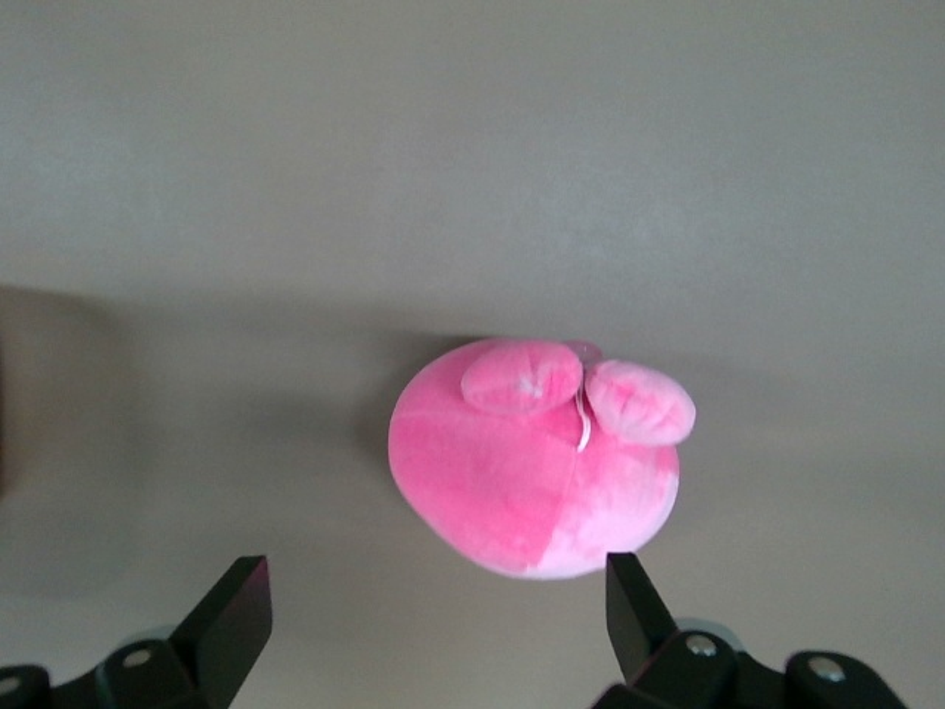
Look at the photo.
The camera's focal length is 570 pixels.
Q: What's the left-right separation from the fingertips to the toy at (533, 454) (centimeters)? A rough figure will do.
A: 4 cm right.
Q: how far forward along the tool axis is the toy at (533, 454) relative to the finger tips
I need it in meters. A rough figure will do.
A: 0.13 m from the fingertips.
